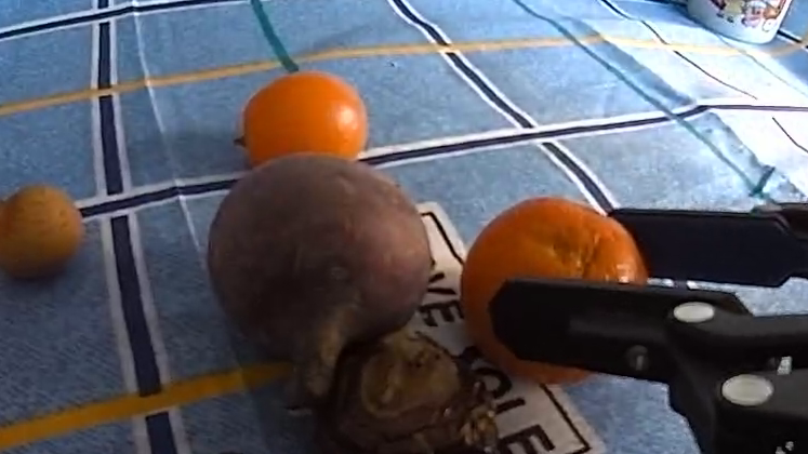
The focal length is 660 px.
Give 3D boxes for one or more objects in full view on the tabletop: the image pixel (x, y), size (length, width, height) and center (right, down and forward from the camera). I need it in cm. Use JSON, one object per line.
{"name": "purple round vegetable", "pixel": [312, 257], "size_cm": [3.9, 3.9, 4.3], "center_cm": [-1.9, 1.3, 14.3]}

